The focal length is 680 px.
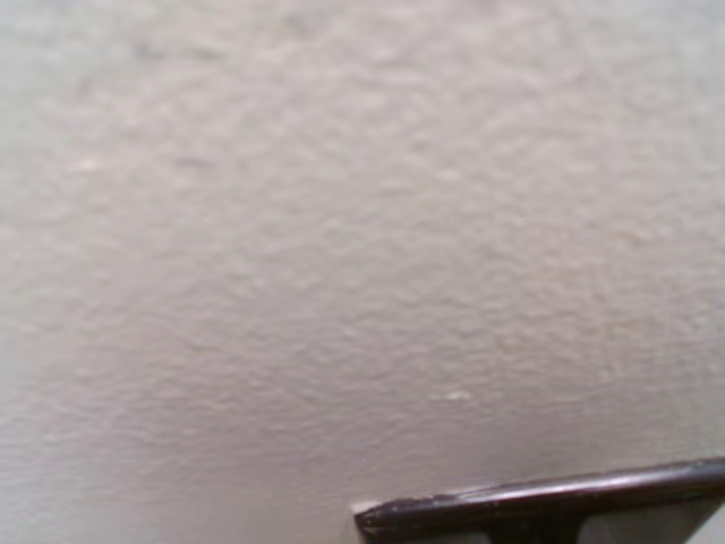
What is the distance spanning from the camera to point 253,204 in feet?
0.20

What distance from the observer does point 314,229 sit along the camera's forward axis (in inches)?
2.55

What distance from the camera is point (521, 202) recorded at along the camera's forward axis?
65mm

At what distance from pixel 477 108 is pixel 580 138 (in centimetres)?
1.0

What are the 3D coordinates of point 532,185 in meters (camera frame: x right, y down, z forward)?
(0.015, -0.009, 0.064)

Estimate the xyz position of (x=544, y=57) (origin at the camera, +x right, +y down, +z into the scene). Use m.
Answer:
(0.014, -0.018, 0.055)

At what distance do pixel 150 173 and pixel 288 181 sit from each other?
0.01 m

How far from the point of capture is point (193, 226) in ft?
0.21

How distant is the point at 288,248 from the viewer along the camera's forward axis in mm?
66

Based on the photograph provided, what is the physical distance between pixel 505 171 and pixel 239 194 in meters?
0.02

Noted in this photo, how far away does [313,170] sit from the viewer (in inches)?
2.36

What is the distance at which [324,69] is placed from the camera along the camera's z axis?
0.05m

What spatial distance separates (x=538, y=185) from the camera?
64 millimetres
